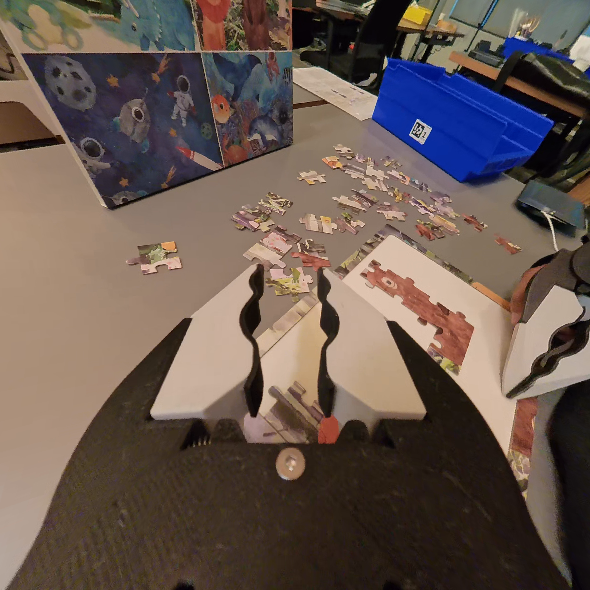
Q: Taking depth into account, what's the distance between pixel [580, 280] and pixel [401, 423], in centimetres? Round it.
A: 25 centimetres
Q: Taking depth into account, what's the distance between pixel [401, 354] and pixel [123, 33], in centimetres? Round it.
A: 31 centimetres
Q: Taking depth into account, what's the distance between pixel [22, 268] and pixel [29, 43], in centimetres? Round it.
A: 15 centimetres
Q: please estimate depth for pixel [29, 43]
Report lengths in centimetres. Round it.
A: 17 centimetres
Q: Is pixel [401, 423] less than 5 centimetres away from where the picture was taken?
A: No
